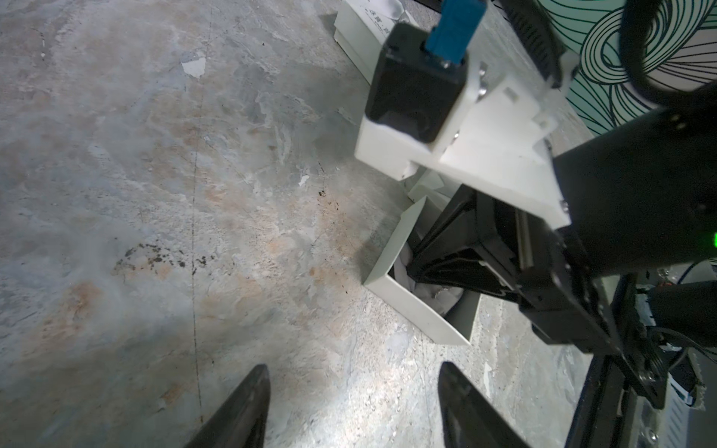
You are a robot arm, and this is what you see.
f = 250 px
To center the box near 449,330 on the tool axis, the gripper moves 0.064 meters to the right and 0.045 meters down.
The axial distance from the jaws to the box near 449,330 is 0.059 meters.
